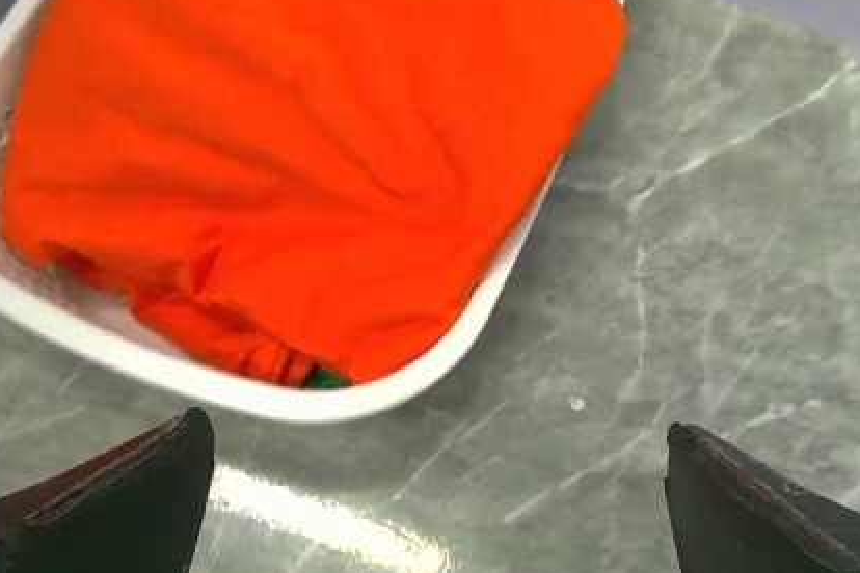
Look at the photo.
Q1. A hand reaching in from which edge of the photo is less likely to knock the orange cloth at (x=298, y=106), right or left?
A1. Right.

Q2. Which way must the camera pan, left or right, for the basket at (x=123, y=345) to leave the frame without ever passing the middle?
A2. Right.

